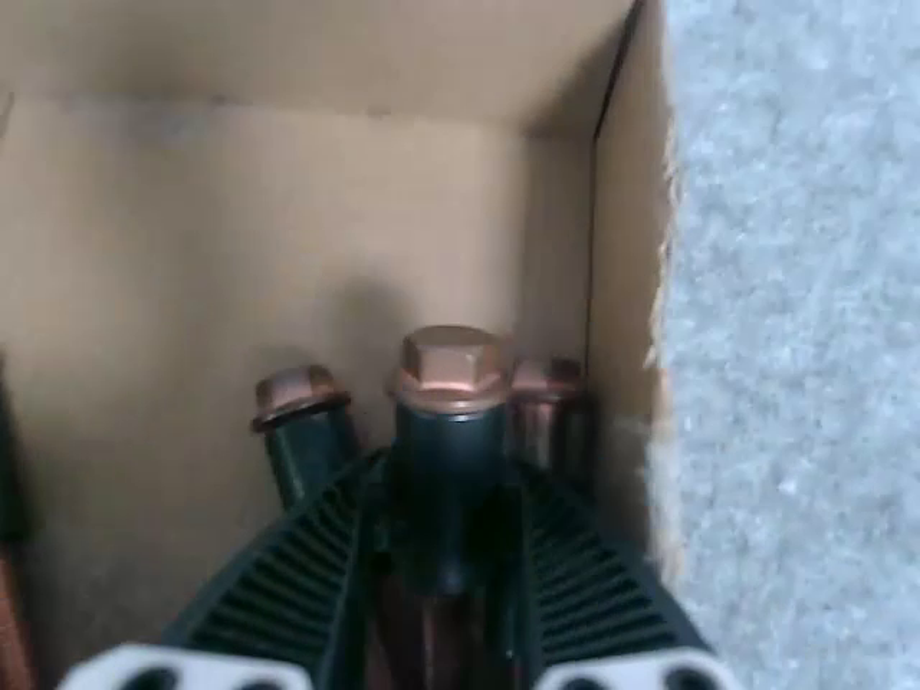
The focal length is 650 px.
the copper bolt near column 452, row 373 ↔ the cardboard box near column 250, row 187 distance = 9.1 cm
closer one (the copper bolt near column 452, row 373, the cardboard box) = the copper bolt
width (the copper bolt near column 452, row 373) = 1.8 cm
